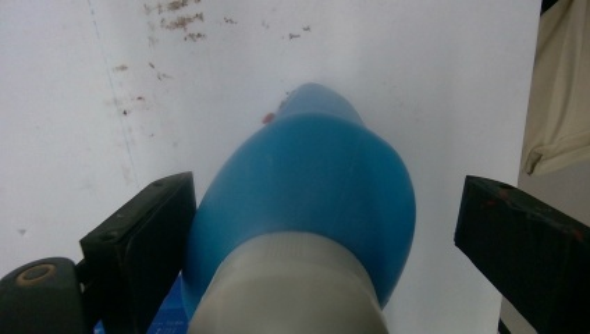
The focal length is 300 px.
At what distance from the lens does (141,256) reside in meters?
0.066

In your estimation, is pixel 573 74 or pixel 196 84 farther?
pixel 573 74

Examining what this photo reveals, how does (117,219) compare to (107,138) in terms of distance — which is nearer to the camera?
(117,219)

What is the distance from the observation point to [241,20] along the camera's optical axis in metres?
0.196

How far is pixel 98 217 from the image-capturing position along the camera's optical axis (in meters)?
0.244

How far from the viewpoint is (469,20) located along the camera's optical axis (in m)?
0.192

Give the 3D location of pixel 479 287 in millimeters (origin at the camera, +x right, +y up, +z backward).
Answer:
(153, -100, -250)

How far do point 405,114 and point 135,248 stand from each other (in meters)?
0.192

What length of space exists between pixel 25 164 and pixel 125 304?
0.244m

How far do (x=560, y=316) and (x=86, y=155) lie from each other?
0.274 m

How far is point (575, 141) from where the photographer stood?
0.306m

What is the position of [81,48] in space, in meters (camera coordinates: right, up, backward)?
(-0.146, 0.082, -0.204)

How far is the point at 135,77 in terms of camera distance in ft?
0.686

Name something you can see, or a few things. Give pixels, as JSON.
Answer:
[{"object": "bottle", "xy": [313, 181]}]

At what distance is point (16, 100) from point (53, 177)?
6.0cm

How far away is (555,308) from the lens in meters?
0.064

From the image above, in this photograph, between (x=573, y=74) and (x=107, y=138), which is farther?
(x=573, y=74)

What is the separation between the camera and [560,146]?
0.308 m
